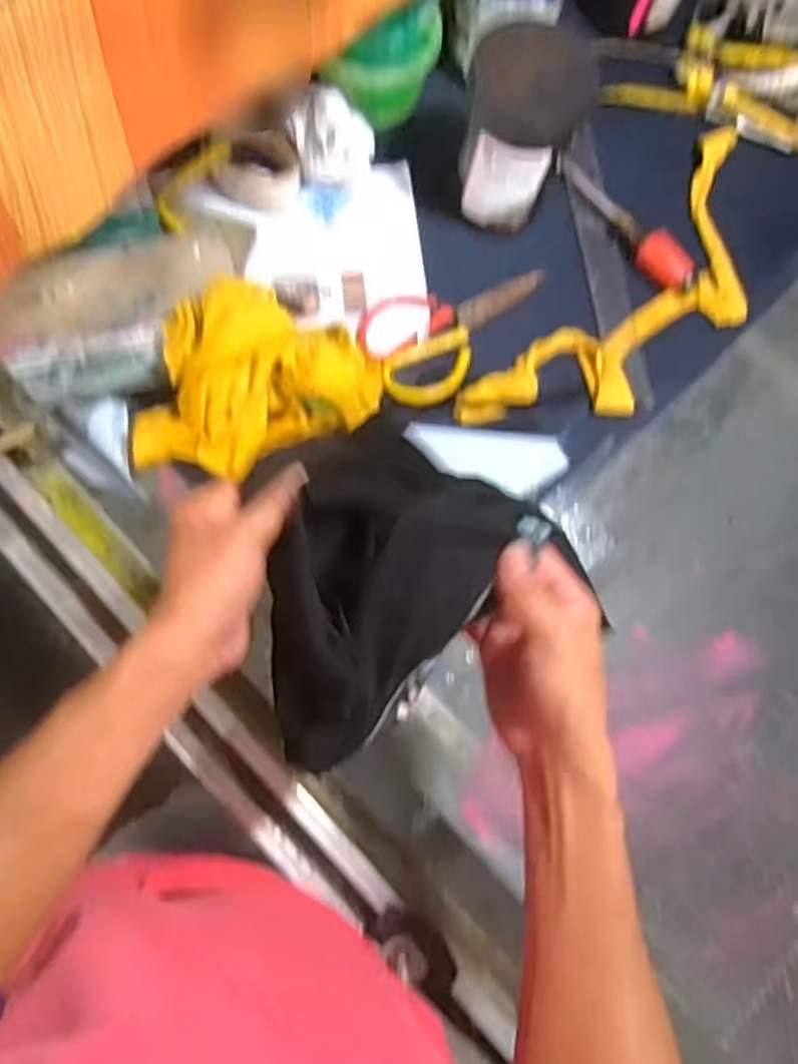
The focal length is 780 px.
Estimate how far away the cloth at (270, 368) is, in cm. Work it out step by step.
Endpoints: (138, 412), (376, 410)
Real size ≈ 20.3 cm
Apparent size = √((376 - 138)² + (412 - 410)²) = 238 px
Depth = focal length · real size / apparent size = 780 · 20.3 / 238 = 66.5 cm
